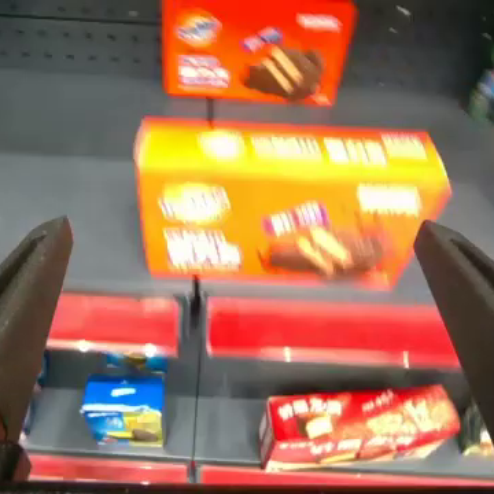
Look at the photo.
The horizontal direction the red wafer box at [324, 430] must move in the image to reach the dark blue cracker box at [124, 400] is left.
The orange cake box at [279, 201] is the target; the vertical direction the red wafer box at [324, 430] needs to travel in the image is up.
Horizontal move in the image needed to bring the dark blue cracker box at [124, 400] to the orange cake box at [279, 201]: right.
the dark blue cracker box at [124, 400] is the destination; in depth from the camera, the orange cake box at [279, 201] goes farther
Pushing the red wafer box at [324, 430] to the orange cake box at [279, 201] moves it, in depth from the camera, closer
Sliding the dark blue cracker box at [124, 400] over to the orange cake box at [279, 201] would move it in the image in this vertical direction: up.
